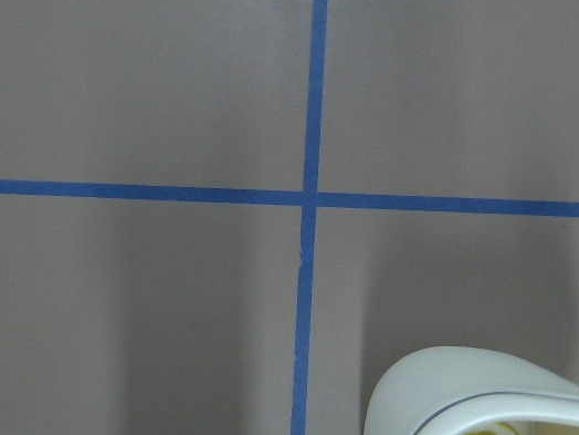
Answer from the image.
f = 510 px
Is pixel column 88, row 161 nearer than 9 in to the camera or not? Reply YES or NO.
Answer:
NO
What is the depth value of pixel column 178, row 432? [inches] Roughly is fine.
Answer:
14 in
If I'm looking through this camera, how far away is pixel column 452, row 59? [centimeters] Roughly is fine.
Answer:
35 cm
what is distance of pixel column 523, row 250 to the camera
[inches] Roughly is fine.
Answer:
14 in
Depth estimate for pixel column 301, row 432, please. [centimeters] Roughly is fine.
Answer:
35 cm
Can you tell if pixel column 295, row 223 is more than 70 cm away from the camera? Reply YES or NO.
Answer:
NO
